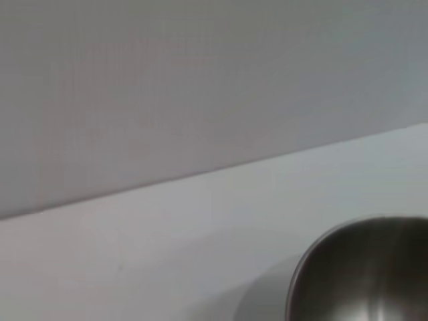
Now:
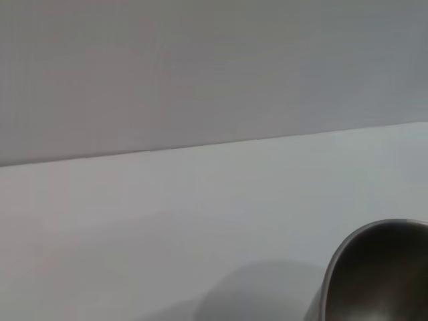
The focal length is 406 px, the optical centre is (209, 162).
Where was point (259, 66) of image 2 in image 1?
[299, 79]
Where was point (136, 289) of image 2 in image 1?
[208, 300]
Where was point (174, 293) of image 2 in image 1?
[243, 301]
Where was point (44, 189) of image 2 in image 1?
[118, 217]
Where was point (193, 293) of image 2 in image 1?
[262, 301]
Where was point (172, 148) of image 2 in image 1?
[228, 167]
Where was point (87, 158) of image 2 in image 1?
[152, 185]
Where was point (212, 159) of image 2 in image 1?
[266, 172]
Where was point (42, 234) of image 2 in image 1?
[121, 257]
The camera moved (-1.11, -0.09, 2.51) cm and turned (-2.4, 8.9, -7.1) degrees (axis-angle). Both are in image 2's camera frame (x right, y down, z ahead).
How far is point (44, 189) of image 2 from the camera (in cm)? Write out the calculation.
Match in image 1: (118, 217)
Lens distortion: small
Corrected for the turn = (118, 217) rotated by (2.4, -8.9, 7.1) degrees = (44, 186)
Disparity in y = 186 - 189 = -3 px, too small to triangulate
Depth by eye ~ 35.8 cm
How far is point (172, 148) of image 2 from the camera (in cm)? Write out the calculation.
Match in image 1: (228, 167)
Lens distortion: small
Corrected for the turn = (228, 167) rotated by (2.4, -8.9, 7.1) degrees = (165, 148)
Disparity in x = 165 - 172 = -7 px, too small to triangulate
Depth by eye ~ 43.9 cm
